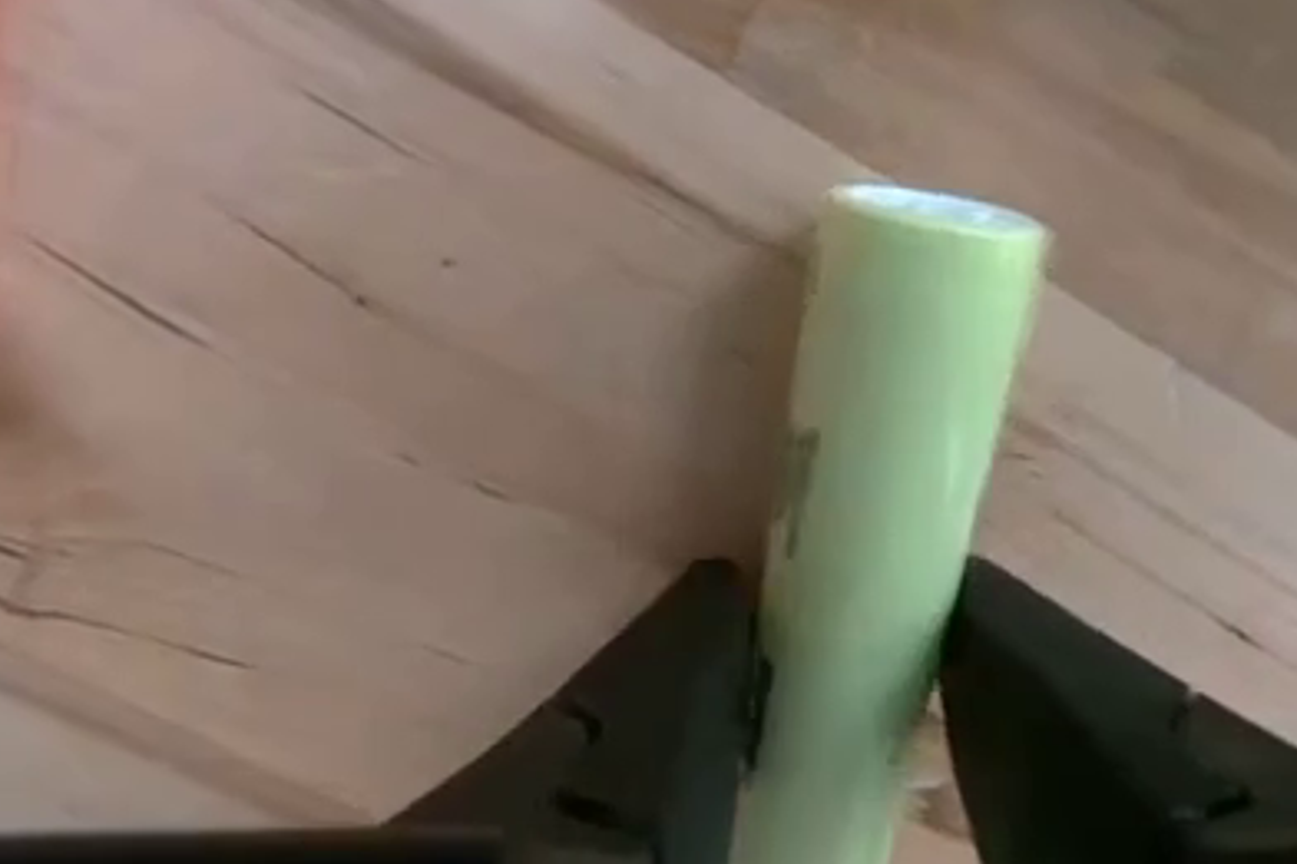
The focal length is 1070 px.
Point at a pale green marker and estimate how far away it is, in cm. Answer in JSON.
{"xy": [931, 259], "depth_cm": 7.2}
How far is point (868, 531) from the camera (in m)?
0.079
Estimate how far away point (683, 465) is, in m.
0.086
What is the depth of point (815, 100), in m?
0.077
